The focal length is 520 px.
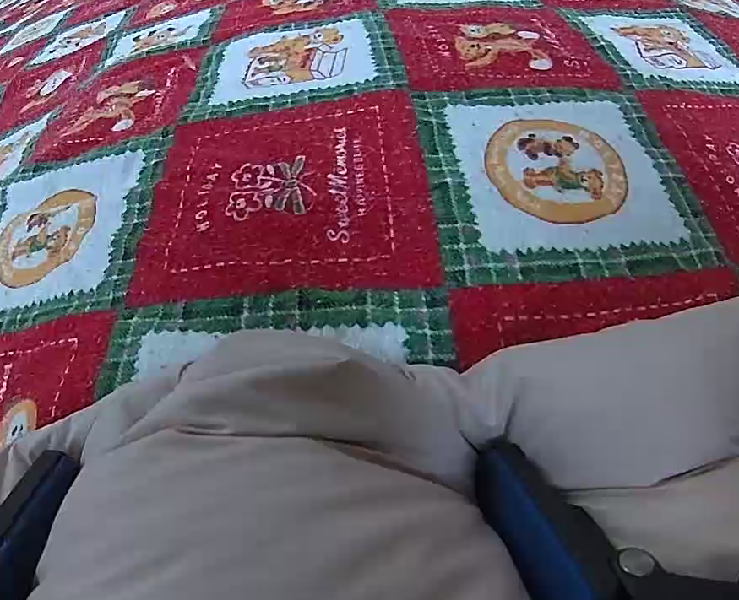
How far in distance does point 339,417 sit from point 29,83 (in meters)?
0.380

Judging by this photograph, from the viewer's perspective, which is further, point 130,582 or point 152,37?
point 152,37

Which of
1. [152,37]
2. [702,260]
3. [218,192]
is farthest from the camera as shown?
[152,37]

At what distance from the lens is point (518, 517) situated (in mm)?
85

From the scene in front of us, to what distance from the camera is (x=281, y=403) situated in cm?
8.5

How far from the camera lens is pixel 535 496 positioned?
0.278 feet

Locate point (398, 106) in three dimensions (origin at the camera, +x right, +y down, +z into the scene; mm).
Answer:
(13, -72, 186)

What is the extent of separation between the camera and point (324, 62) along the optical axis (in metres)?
0.216

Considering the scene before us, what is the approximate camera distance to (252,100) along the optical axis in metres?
0.203

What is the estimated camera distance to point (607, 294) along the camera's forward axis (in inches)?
5.13

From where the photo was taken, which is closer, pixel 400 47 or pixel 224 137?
pixel 224 137

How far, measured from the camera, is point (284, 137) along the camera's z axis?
0.183 meters

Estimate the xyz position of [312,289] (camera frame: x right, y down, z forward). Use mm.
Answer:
(-15, -3, 139)

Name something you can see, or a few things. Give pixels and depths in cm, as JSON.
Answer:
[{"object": "puffer coat", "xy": [287, 572], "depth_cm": 6.0}, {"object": "patchwork bedspread", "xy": [355, 66], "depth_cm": 21.0}]

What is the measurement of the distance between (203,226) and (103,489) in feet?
0.342

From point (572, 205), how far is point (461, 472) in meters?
0.091

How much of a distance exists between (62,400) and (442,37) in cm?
22.0

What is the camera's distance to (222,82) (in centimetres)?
21.9
